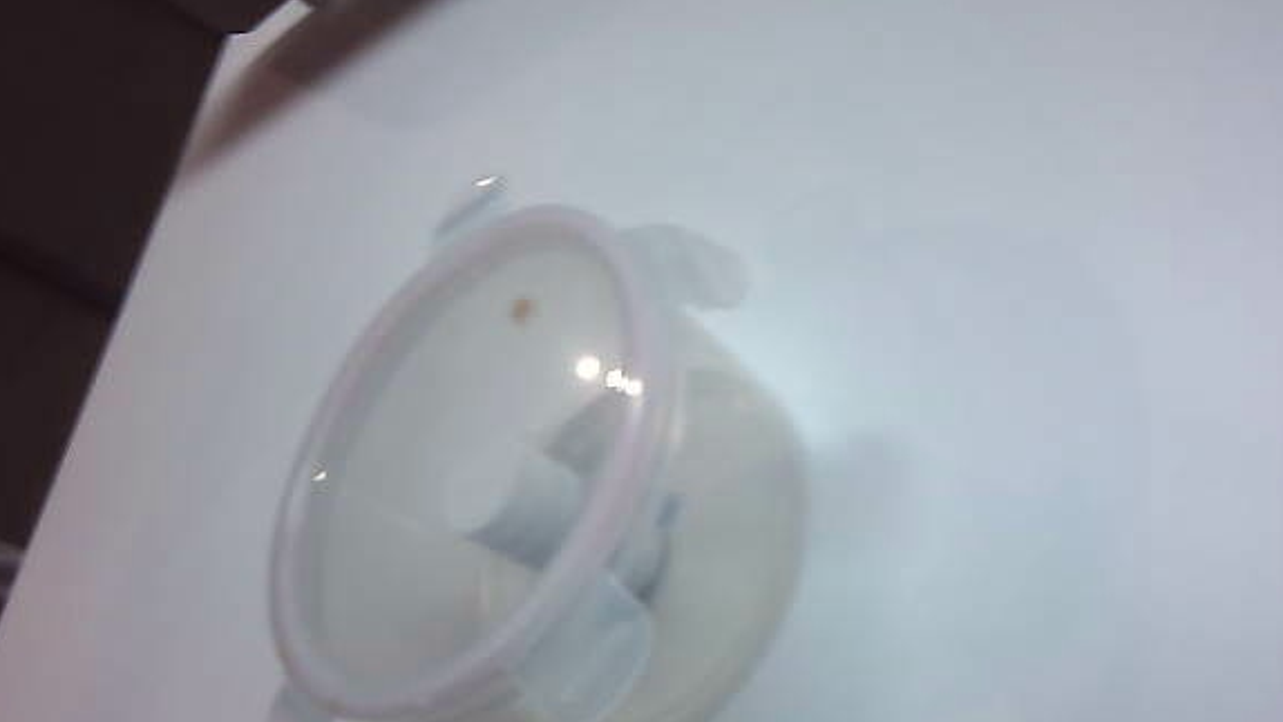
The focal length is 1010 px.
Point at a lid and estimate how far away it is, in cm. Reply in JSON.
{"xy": [477, 463], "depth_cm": 29.9}
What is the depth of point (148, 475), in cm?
66.3
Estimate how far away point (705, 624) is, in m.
0.306
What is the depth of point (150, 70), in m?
2.916
